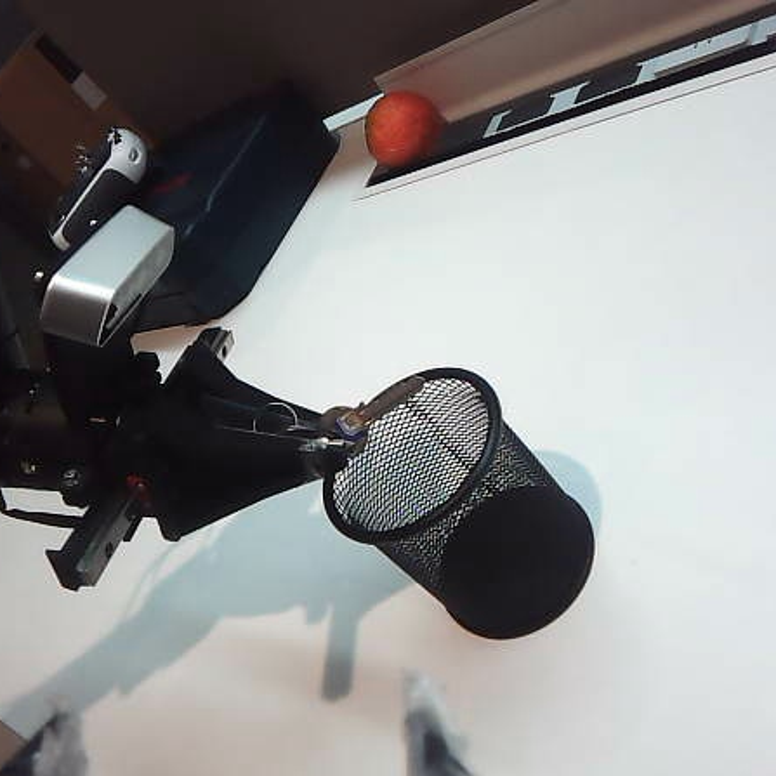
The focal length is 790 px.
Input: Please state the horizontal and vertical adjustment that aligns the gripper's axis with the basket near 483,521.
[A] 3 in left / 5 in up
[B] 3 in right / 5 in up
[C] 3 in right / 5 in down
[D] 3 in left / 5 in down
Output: C
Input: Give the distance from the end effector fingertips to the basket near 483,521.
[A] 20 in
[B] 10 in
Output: B
